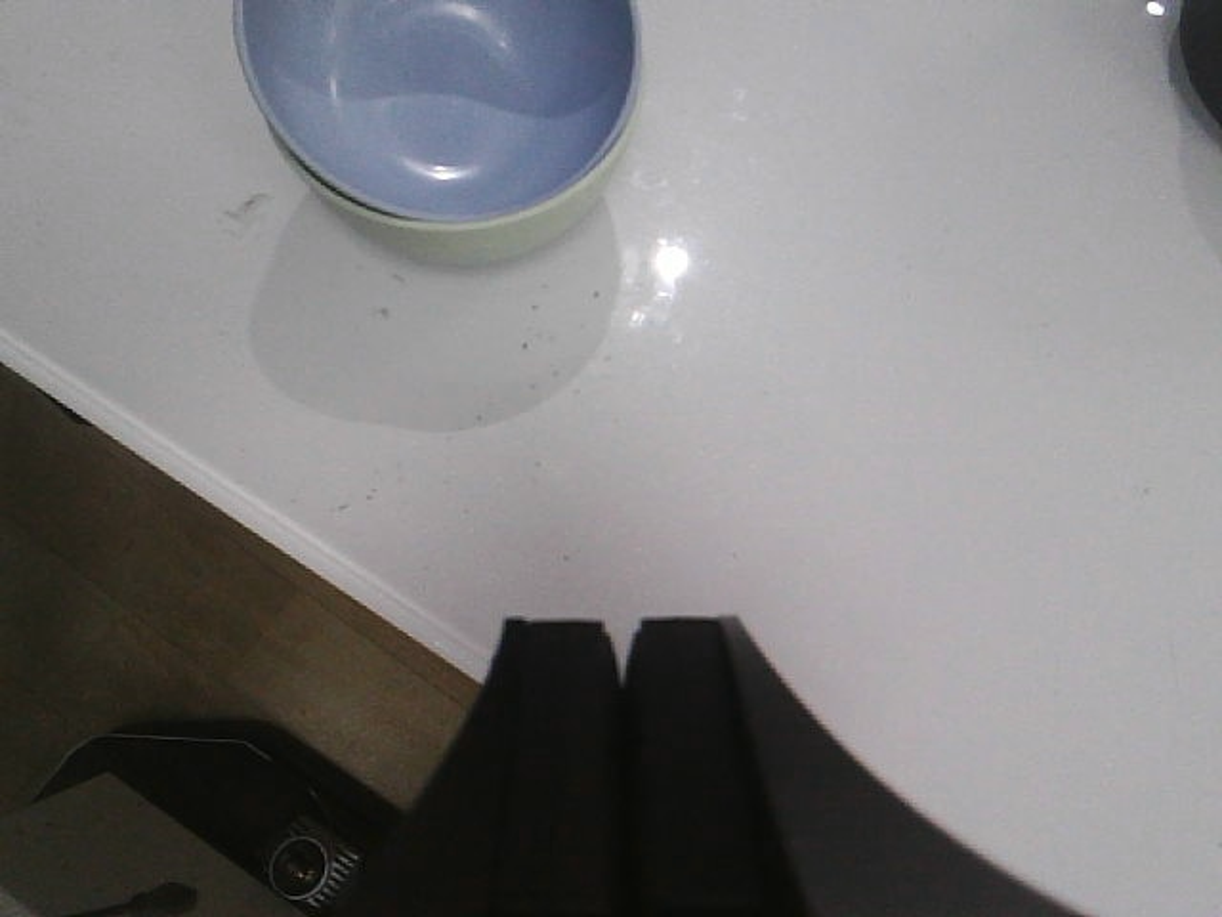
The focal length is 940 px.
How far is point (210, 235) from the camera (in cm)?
37.2
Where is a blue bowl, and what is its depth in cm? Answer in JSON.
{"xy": [434, 109], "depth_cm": 38.0}
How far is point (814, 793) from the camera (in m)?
0.079
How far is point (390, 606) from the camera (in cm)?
32.0
